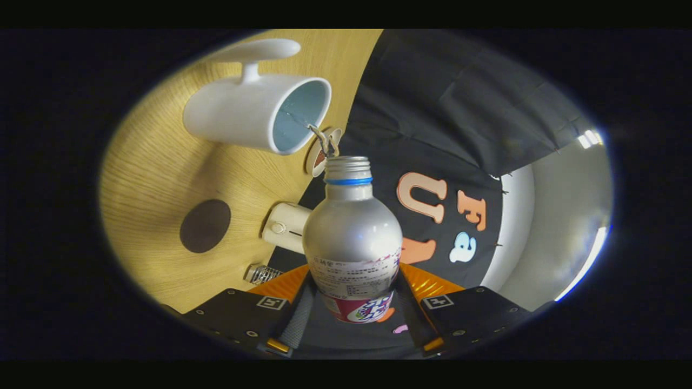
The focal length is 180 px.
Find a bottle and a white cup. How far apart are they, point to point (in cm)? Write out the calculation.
Bottle: at (352, 230), depth ≈ 9.3 cm
White cup: at (253, 111), depth ≈ 7.0 cm
Gap in the image plane ≈ 8.7 cm
Depth gap = 9.3 - 7.0 = 2.3 cm
Distance = √(gap in the image plane² + depth gap²) = √(8.7² + 2.3²) = 9.0 cm
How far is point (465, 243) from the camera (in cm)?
82.5
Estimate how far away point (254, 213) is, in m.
0.333
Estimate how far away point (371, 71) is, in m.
0.535
